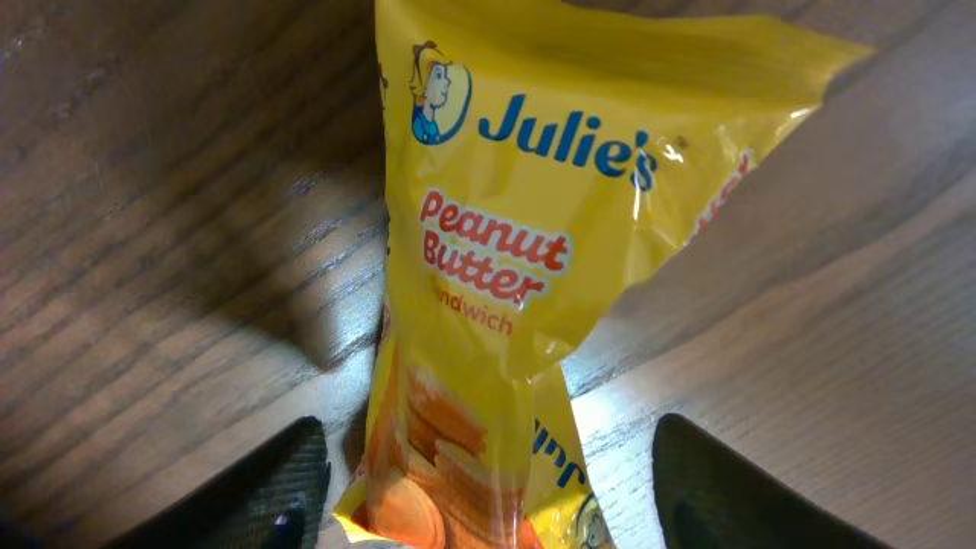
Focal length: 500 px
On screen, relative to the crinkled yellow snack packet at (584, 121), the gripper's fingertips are lower.
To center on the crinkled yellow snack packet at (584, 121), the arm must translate right.
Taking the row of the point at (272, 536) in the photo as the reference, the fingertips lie above it.
